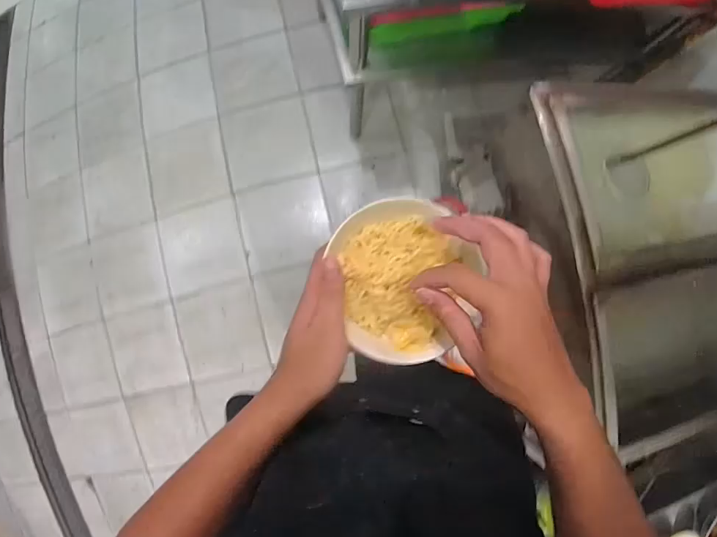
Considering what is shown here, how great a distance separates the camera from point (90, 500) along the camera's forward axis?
4.829 ft

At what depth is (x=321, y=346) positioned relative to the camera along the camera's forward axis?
37.9 centimetres

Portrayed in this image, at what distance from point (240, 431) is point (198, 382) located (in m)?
1.242

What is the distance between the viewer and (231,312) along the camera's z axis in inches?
59.04

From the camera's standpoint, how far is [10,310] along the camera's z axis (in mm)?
1512

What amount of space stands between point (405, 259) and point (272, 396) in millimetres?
176

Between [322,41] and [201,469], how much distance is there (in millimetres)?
1527

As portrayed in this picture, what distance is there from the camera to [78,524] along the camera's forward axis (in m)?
1.495

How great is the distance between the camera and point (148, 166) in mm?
1516

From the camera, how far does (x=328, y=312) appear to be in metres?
0.385

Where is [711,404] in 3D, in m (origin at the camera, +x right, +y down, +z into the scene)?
(0.893, 0.304, 0.835)

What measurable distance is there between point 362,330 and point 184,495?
22.9 cm

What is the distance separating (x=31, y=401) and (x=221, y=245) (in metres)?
1.124

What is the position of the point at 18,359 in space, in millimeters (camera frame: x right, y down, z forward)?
(-1463, 338, 1501)

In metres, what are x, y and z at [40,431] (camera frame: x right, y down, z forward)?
(-1.385, 0.658, 1.501)

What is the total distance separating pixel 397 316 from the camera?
42.9cm

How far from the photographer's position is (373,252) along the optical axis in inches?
16.53

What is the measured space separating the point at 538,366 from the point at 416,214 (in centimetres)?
18.8
